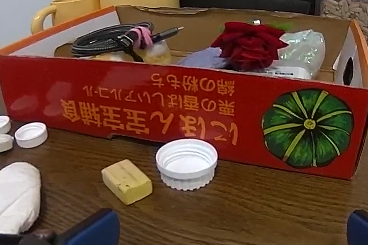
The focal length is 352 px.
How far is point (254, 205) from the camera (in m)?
0.212
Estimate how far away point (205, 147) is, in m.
0.237
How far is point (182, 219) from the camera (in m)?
0.200
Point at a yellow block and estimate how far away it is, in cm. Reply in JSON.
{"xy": [126, 181], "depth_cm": 21.0}
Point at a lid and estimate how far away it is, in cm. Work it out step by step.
Pixel: (185, 164)
Edge pixels: (156, 164), (217, 164)
Size in the image = 217 - 156 = 61 px
Real size ≈ 3.9 cm
Depth = focal length · real size / size in the image = 352 · 3.9 / 61 = 22.5 cm
